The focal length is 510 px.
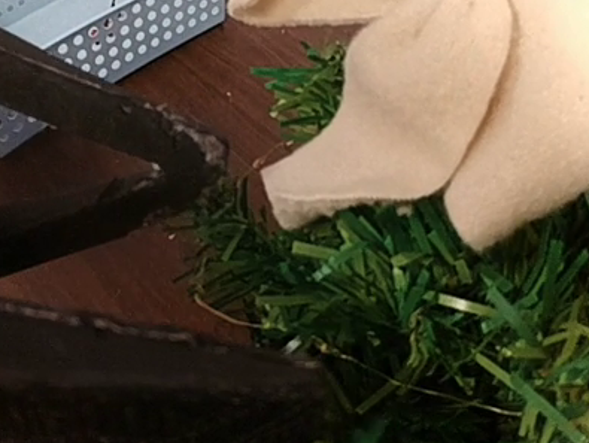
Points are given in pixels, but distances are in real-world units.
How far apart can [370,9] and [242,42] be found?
41.6 centimetres

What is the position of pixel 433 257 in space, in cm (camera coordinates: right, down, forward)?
(2.4, 0.6, 8.5)

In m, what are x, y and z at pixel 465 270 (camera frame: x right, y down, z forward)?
(0.029, 0.008, 0.081)

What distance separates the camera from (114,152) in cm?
39.5

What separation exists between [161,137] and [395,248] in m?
0.047

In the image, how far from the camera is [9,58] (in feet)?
0.244

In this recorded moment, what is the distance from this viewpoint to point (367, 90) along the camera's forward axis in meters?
0.094

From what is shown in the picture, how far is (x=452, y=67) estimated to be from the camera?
79mm

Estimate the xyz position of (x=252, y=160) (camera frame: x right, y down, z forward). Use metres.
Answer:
(-0.033, -0.048, 0.399)

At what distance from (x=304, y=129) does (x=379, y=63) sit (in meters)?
0.050

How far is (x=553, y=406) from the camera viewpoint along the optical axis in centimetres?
6.5

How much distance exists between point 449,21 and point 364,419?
0.248 ft

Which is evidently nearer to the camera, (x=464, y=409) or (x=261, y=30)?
(x=464, y=409)

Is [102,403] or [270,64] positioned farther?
[270,64]

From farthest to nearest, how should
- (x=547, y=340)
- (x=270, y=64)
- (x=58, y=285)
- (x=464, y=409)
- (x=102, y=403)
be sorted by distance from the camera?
(x=270, y=64) > (x=58, y=285) > (x=464, y=409) > (x=547, y=340) > (x=102, y=403)

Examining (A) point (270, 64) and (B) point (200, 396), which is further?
(A) point (270, 64)

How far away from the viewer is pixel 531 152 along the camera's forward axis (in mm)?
67

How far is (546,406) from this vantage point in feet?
0.212

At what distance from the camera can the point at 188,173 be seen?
3.77 inches

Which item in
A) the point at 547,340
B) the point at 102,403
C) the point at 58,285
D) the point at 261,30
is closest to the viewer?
the point at 102,403

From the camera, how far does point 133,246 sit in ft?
1.144

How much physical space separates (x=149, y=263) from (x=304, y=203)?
27.0 cm

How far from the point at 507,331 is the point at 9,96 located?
0.094m
